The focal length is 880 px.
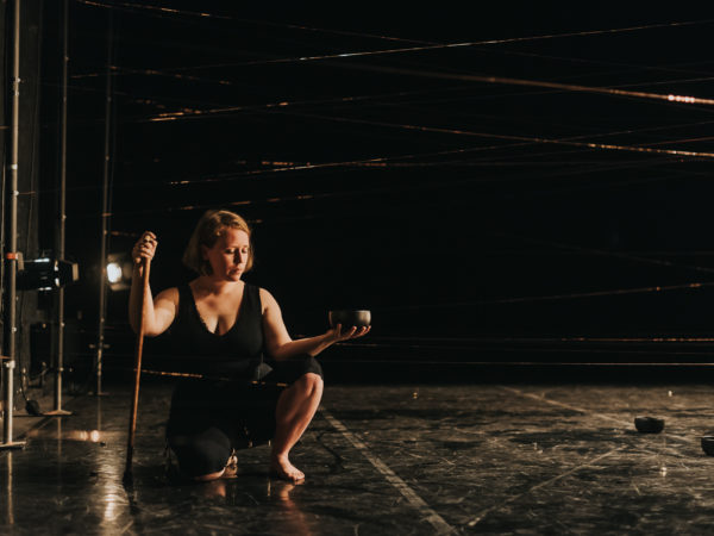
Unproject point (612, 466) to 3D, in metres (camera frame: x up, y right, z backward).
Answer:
(-0.90, 1.16, -4.01)

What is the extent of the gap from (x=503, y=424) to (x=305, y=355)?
2155 millimetres

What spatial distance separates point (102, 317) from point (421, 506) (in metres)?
4.81

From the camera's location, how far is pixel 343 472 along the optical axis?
386 cm

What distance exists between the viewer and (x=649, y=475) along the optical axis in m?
3.79

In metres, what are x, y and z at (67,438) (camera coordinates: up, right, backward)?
(-0.94, -1.60, -4.85)

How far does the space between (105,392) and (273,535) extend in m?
5.09

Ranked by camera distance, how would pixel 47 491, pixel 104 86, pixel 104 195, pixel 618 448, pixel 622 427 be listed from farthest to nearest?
pixel 104 86
pixel 104 195
pixel 622 427
pixel 618 448
pixel 47 491

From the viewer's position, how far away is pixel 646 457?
4.23 m

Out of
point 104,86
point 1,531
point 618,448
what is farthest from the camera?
point 104,86

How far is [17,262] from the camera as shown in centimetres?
478

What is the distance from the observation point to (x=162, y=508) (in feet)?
10.4

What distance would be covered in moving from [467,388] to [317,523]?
522cm

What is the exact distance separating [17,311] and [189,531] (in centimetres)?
409

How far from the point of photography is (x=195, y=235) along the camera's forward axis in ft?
12.3

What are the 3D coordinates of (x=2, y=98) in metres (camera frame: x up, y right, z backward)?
(1.12, -2.33, -5.78)

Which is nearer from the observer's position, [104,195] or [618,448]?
[618,448]

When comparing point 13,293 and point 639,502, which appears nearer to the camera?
point 639,502

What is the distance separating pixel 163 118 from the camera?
28.3ft

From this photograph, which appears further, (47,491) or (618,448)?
(618,448)

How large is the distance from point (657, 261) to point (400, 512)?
682 cm

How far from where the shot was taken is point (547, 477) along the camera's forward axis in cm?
375

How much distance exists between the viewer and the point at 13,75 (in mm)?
4676
